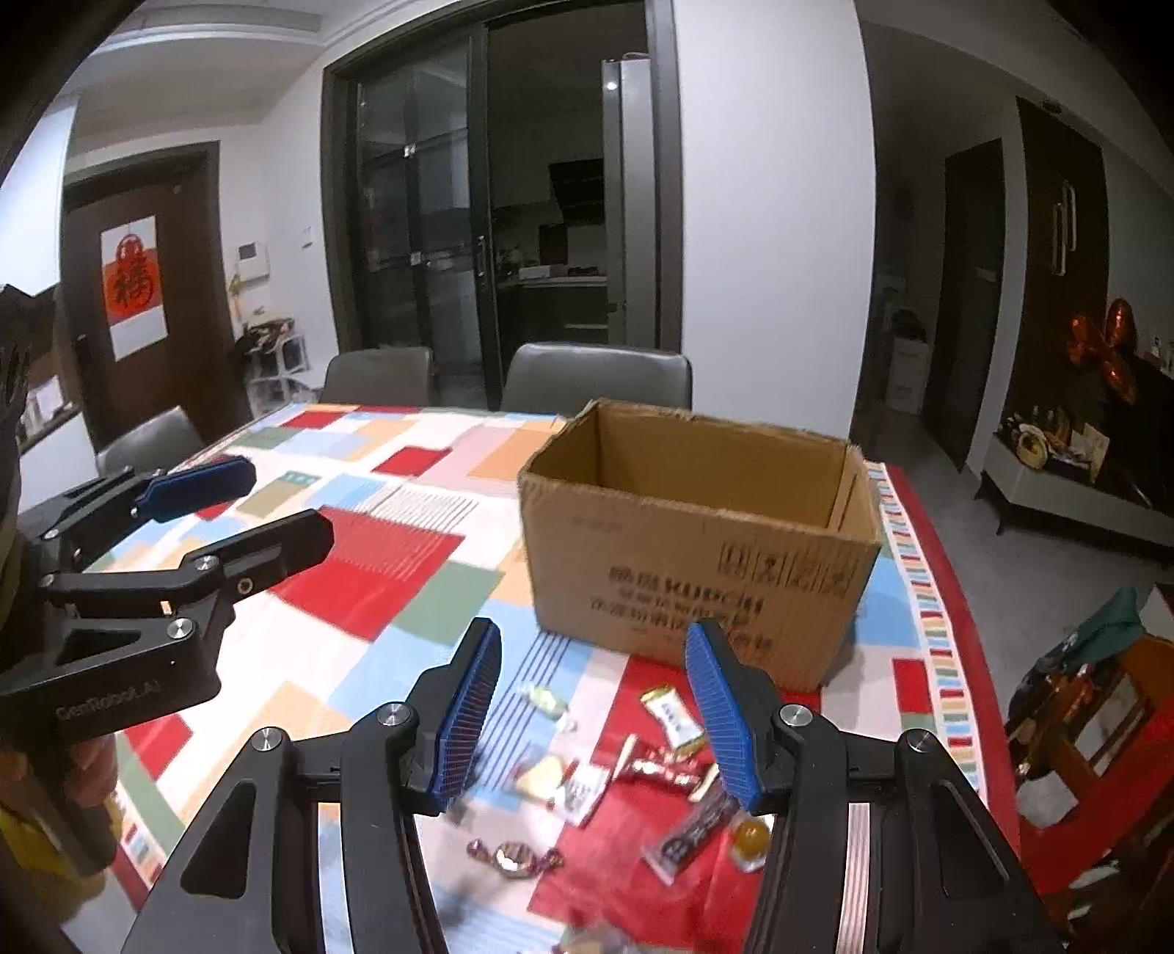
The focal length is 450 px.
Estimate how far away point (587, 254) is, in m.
3.451
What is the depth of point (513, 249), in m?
3.569
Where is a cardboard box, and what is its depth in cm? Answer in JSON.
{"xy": [705, 573], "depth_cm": 26.8}
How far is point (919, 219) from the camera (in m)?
2.235
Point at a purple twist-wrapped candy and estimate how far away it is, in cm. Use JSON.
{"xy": [514, 857], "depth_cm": 20.0}
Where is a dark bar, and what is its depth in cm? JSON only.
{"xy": [690, 834], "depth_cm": 20.5}
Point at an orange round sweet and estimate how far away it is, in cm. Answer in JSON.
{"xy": [750, 837], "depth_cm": 20.1}
